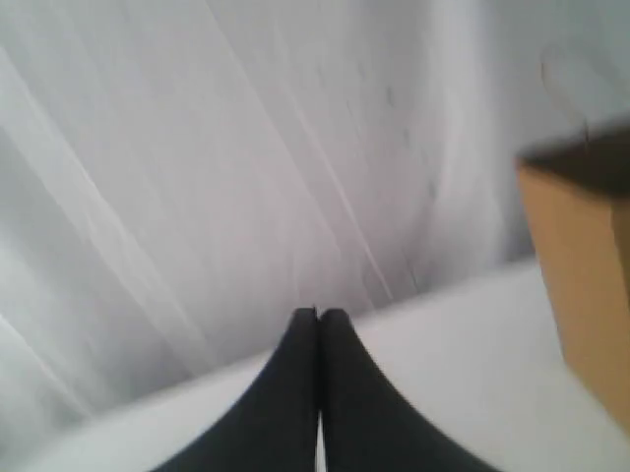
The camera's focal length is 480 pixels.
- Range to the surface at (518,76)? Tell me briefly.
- From the lens, the surface at (518,76) is about 0.672m away.
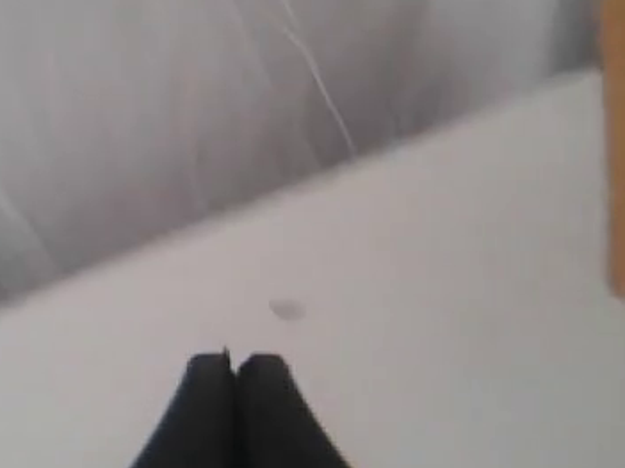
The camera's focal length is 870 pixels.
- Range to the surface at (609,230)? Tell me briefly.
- From the lens, the surface at (609,230) is about 0.459m away.
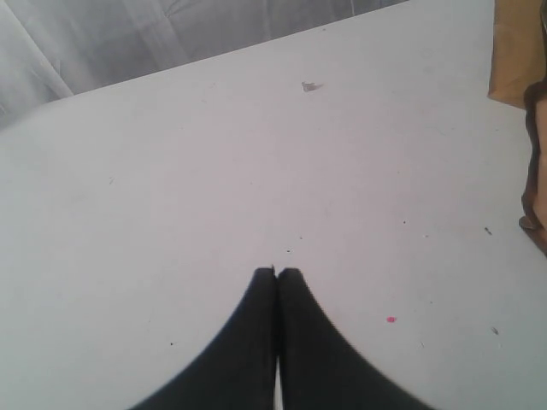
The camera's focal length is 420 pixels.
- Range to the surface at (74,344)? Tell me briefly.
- From the lens, the surface at (74,344) is about 0.299m away.
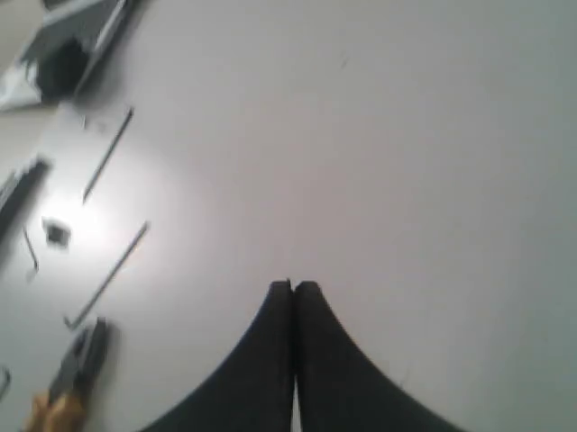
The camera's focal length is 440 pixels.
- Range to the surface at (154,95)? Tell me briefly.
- From the lens, the surface at (154,95) is about 0.451m away.
